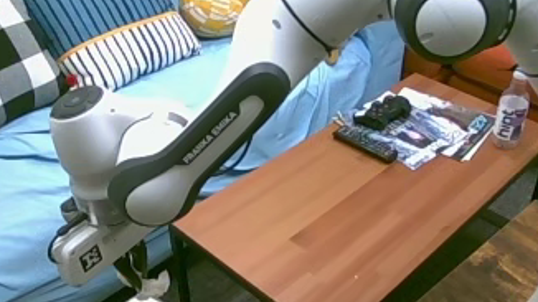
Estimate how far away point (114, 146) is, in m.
0.822
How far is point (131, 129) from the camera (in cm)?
81.7
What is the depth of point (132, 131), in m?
0.810
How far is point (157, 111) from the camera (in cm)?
82.6
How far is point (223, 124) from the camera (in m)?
0.726
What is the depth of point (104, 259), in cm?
91.3
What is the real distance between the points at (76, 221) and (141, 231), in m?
0.109
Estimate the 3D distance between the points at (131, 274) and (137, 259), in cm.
2.4
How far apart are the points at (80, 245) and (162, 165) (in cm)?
21.7
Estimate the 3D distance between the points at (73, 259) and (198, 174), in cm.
24.6
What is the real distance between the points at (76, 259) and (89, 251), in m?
0.023
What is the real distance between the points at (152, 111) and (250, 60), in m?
0.175
